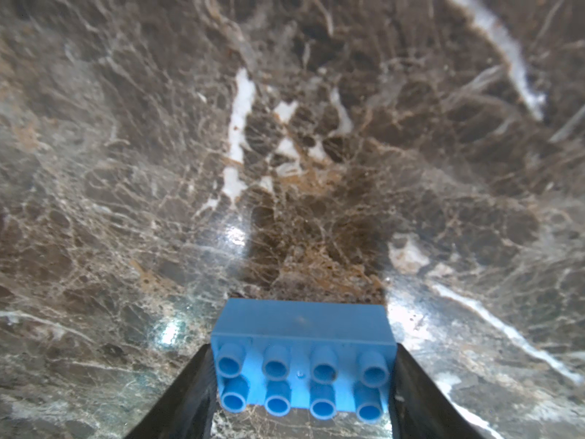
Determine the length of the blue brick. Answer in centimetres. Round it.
6cm
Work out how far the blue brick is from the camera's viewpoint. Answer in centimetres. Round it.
8cm
